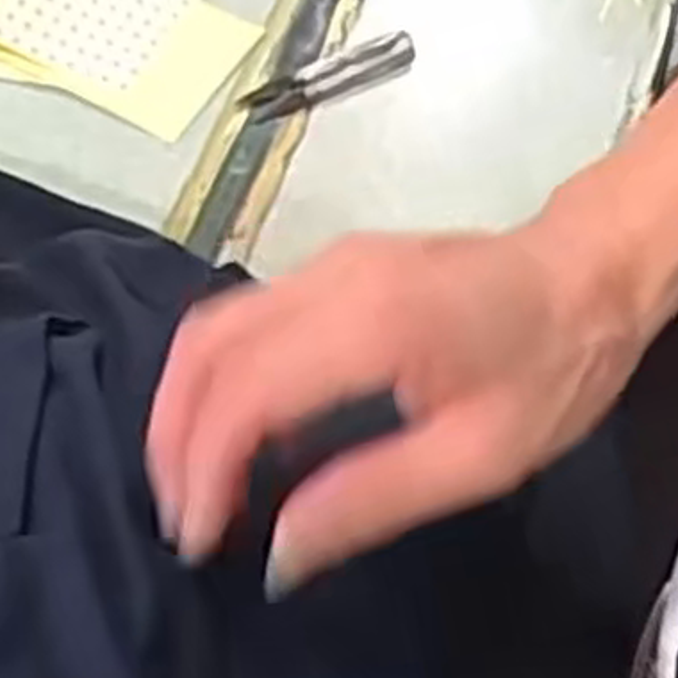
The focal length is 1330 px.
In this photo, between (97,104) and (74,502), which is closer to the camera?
(74,502)

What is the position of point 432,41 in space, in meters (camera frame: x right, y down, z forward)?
(0.050, -0.159, 0.706)

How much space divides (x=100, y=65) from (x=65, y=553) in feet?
1.281

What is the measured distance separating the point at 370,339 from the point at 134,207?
352 mm

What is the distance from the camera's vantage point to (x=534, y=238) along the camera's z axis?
36.3 centimetres

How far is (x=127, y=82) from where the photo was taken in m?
0.703

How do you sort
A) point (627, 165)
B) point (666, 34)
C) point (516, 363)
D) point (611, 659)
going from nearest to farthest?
point (516, 363)
point (627, 165)
point (611, 659)
point (666, 34)

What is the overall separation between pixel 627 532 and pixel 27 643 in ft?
1.047

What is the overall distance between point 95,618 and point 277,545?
0.213ft

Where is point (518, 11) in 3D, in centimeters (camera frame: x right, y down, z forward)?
(9.8, -17.8, 71.5)

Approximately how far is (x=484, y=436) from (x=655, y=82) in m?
0.410

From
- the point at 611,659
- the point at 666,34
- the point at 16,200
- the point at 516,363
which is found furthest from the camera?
the point at 666,34

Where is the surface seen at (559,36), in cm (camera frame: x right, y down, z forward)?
(11.9, -16.3, 71.0)

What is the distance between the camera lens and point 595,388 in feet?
1.159

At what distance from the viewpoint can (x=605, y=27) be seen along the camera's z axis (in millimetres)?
714

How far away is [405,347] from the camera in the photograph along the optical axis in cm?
33.8

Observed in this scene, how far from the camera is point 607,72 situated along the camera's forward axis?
70.2 centimetres

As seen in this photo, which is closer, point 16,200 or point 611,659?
point 611,659

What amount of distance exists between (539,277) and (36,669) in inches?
6.70

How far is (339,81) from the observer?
0.698m

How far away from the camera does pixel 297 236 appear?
652mm

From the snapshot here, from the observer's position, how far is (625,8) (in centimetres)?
72.5

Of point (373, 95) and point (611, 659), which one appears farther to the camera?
point (373, 95)
